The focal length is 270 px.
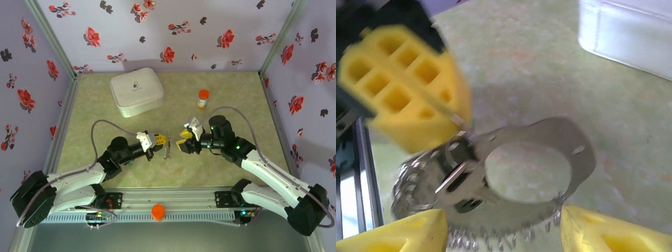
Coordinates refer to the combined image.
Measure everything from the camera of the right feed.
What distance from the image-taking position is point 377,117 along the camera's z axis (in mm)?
113

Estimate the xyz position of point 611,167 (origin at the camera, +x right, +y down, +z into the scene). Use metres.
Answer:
(0.126, 0.049, 0.315)

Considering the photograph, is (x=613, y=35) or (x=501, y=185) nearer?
(x=501, y=185)

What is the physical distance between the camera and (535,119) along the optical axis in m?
0.377

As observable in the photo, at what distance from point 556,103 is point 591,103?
0.048 metres

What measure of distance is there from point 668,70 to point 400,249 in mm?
395

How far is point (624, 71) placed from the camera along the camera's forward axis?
39.8 centimetres

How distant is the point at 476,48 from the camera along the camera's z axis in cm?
50.0

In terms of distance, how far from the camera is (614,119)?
35.3 centimetres

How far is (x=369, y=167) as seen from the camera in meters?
0.382

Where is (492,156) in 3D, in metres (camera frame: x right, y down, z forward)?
(-0.016, 0.040, 0.354)

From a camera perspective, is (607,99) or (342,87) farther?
(607,99)

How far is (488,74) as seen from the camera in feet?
1.477

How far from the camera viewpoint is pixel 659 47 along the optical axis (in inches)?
13.53

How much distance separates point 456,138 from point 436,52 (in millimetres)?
42

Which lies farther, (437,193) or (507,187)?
(507,187)

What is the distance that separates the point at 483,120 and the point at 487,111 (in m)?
0.017
